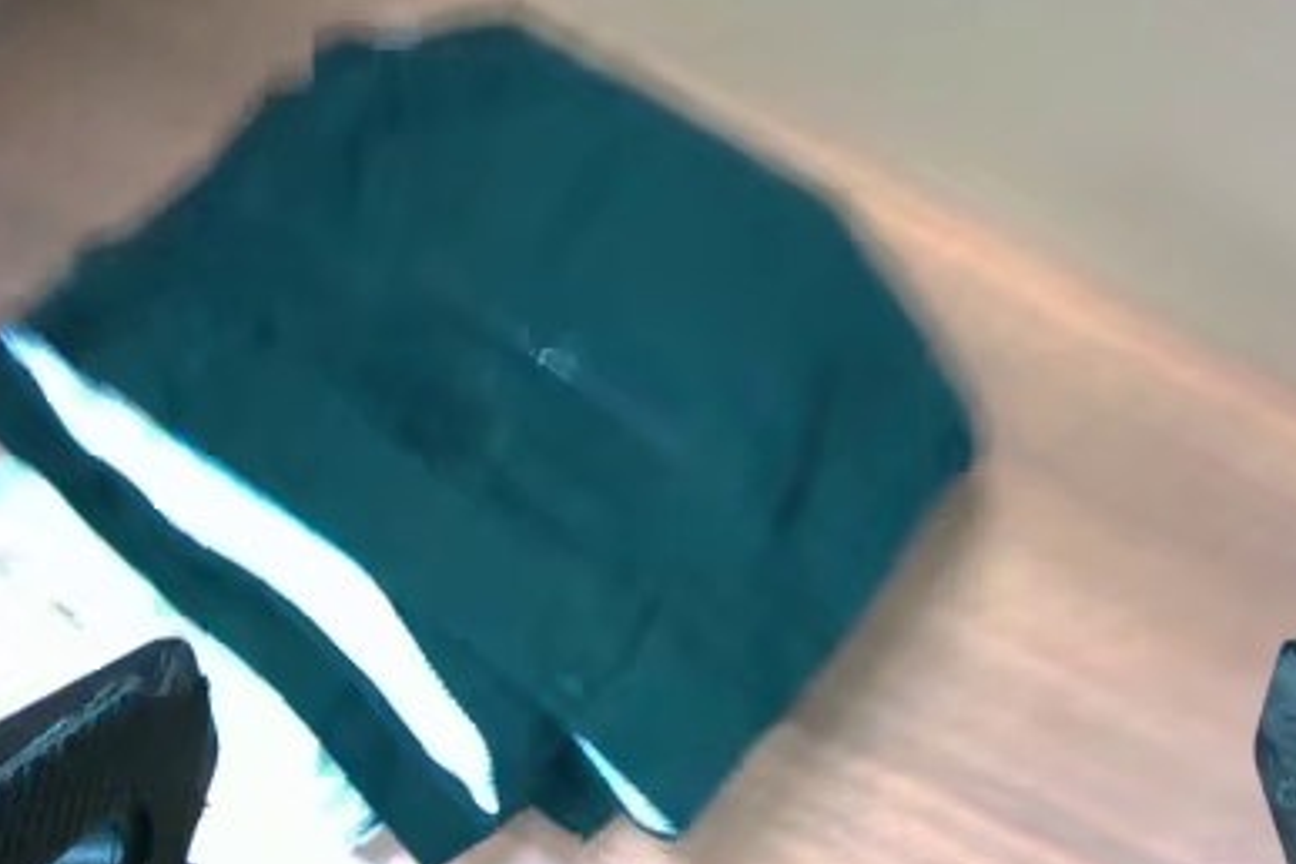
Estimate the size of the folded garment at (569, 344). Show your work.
Physical span: about 25.9 cm
Endpoints: (255, 669), (752, 157)
Apparent span = sqrt((752 - 255)^2 + (669 - 157)^2) = 714 px
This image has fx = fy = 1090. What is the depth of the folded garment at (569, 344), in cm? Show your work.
Depth = focal length * physical span / apparent span = 1090 * 25.9 / 714 = 39.5 cm
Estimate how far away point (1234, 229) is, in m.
0.455
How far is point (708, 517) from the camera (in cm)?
36.3
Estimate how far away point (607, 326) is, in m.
0.396
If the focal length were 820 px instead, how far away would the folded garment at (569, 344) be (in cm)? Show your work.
Depth = focal length * physical span / apparent span = 820 * 25.9 / 714 = 29.7 cm
